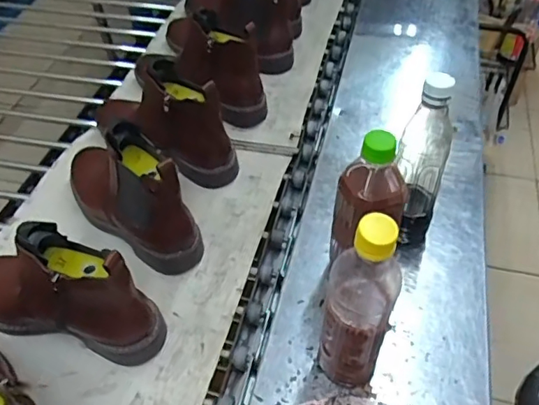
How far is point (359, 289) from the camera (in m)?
0.43
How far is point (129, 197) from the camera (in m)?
0.60
